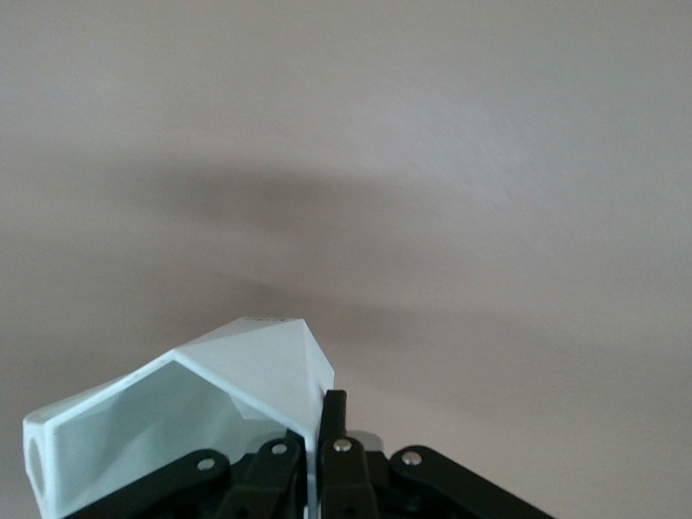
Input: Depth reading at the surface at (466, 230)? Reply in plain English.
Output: It's 267 mm away.
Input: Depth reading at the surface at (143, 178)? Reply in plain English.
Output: It's 276 mm away.
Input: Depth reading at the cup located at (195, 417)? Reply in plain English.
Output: It's 171 mm away.
